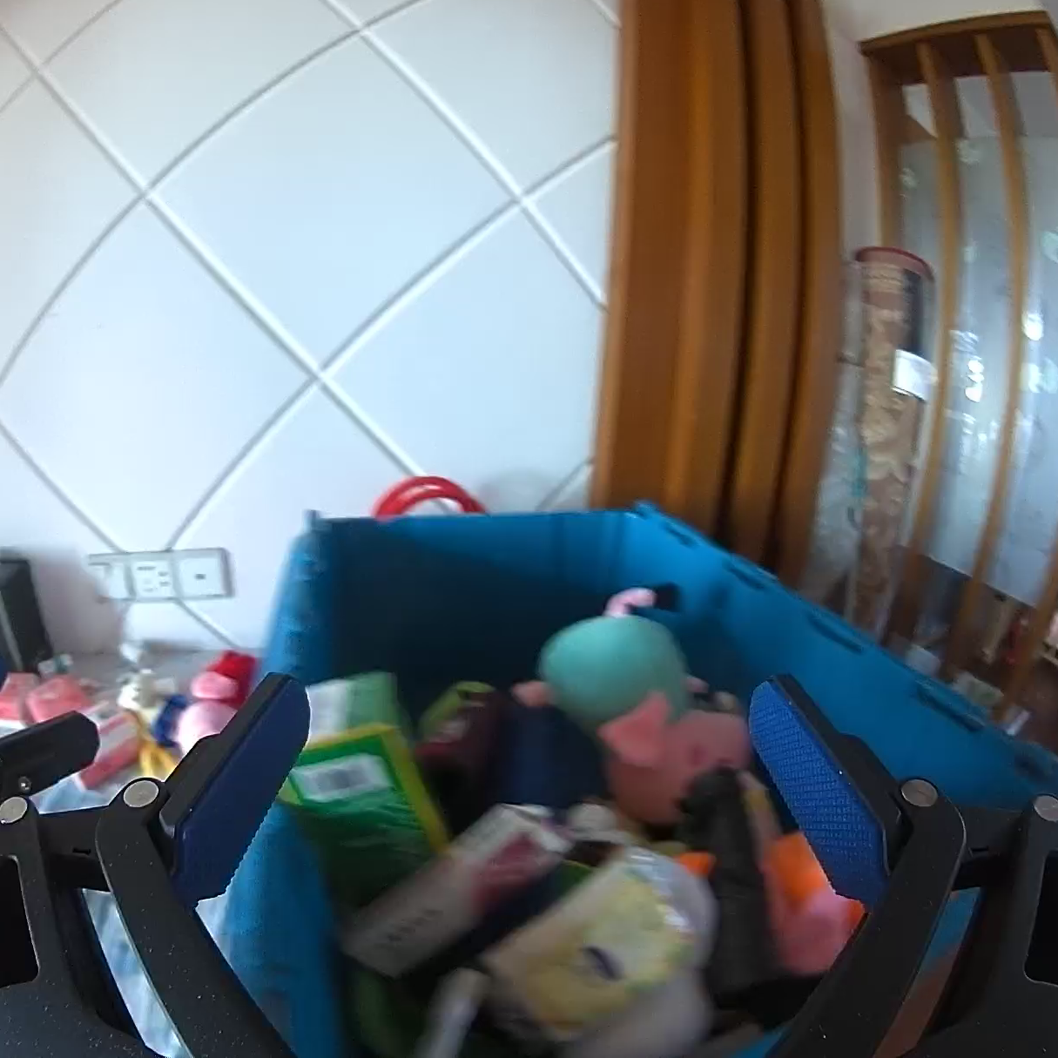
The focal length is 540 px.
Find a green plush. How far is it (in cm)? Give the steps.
Location: (601, 666)
Edges: (603, 615), (620, 715)
Size in the image = √((620 - 603)² + (715 - 615)²) = 101 px
Actual size ≈ 7.4 cm
Distance from the camera = focal length · actual size / size in the image = 540 · 7.4 / 101 = 39.6 cm
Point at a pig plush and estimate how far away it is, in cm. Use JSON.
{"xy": [654, 757], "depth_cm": 35.3}
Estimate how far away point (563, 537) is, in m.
0.606
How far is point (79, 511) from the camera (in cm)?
58.2
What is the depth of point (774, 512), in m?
0.897
